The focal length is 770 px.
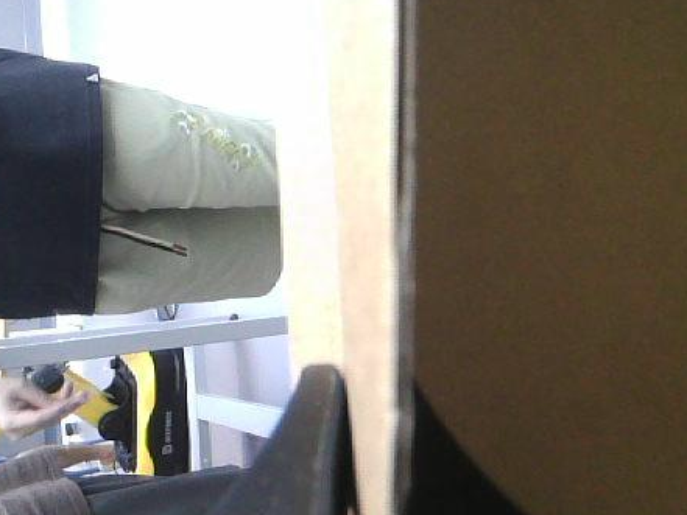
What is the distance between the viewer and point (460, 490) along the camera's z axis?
0.266 ft

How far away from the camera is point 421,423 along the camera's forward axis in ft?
0.314

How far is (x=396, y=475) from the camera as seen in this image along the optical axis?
0.085m

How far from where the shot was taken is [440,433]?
0.307ft

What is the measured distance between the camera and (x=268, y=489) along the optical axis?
83 mm

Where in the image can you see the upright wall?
(606, 192)

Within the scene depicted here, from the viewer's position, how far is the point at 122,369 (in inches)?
104.00
